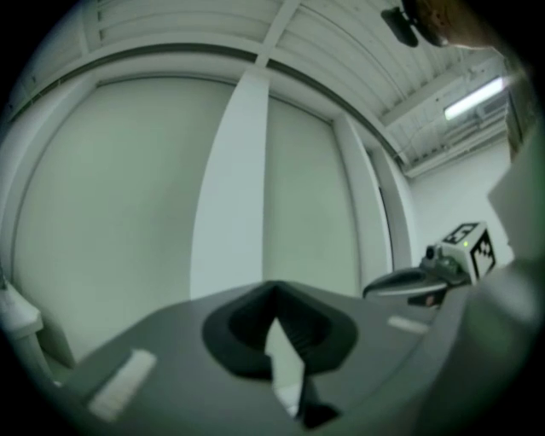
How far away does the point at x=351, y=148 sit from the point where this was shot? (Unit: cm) Somewhere near 94 centimetres.
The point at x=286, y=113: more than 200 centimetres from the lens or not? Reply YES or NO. NO
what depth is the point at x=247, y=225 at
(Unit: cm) Close to 39 centimetres.
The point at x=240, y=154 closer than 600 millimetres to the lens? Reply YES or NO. YES
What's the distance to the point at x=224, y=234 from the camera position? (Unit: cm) Around 36 centimetres.
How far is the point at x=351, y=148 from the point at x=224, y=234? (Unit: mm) I get 1219 millimetres.
